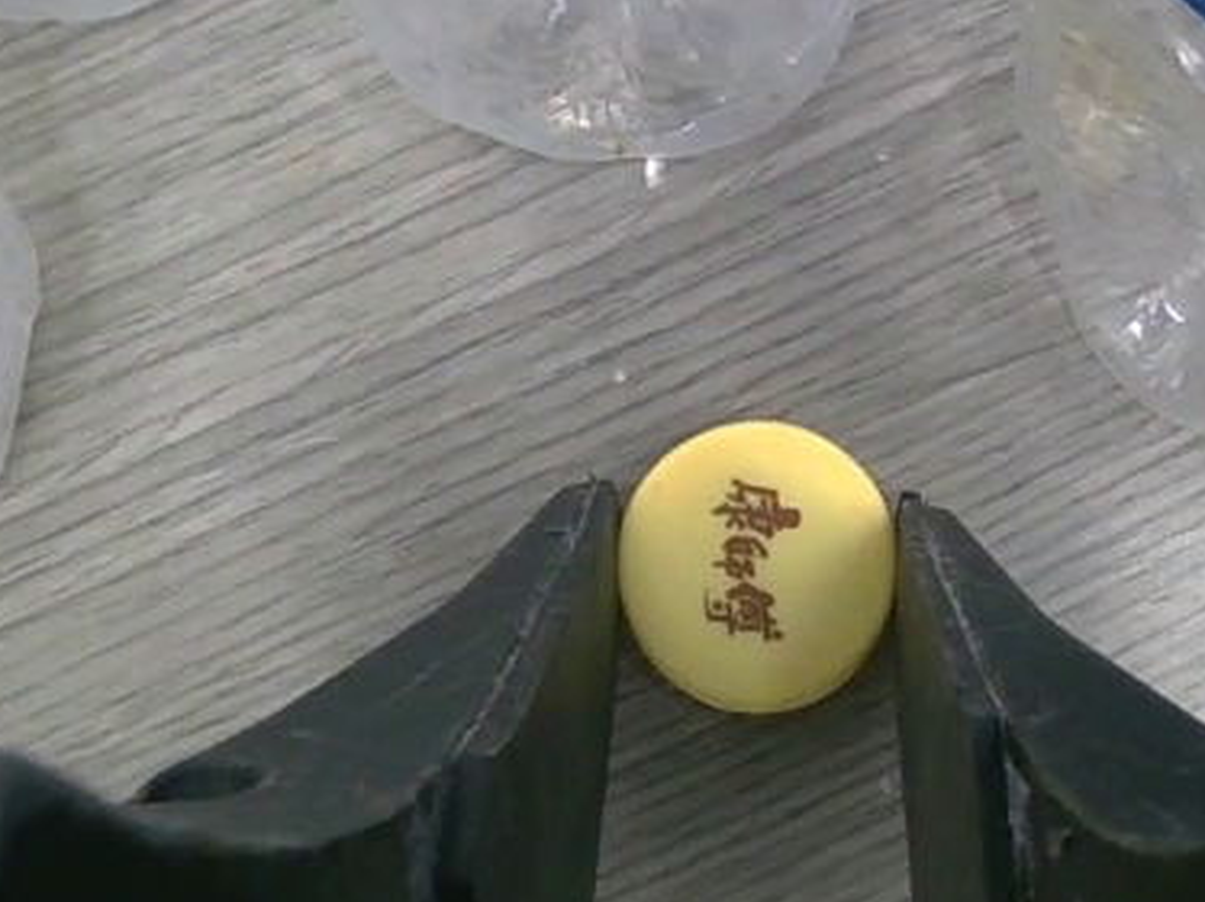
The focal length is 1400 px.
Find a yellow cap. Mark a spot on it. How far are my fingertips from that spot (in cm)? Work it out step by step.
Where the fingertips would meet: at (755, 539), depth ~ 14.9 cm
Yellow cap: at (752, 513), depth ~ 14.0 cm
Ahead = object depth - fingertip depth = 14.0 - 14.9 = -0.9 cm
Right of the fingertips ~ 0.0 cm
Down from the fingertips ~ -0.4 cm
Distance = sqrt(ahead**2 + right**2 + down**2) = sqrt((-0.9)**2 + 0.0**2 + (-0.4)**2) = 1.0 cm
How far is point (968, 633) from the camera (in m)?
0.104
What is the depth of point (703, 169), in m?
0.160
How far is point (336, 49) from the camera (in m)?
0.163
